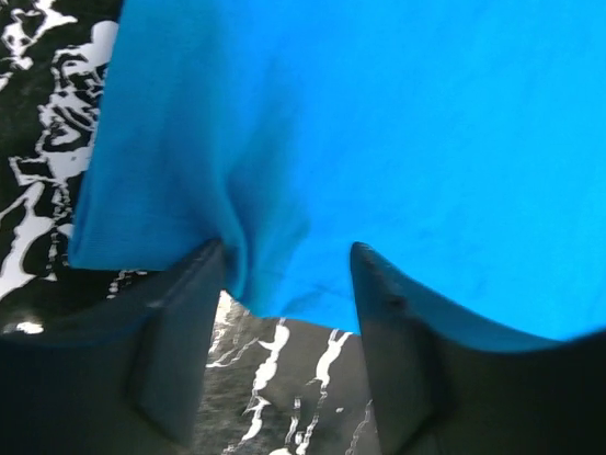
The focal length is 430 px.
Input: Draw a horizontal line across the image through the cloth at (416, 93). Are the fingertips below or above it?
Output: below
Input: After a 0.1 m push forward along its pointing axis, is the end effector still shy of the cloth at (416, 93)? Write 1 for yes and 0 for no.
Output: 0
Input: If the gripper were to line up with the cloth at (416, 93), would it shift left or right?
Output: right
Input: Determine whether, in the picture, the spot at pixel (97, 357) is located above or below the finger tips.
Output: below
